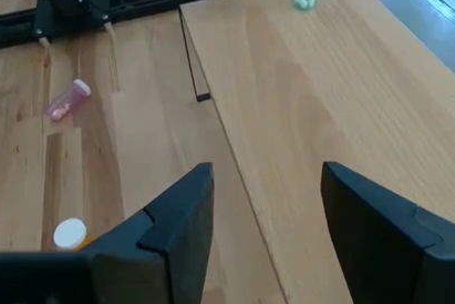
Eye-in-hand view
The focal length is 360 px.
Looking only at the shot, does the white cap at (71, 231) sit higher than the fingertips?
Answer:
no
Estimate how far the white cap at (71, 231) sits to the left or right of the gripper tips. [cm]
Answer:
15.9 to the left
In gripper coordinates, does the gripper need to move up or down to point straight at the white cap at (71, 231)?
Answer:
down
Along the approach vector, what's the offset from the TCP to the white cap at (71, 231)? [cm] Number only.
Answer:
16.2
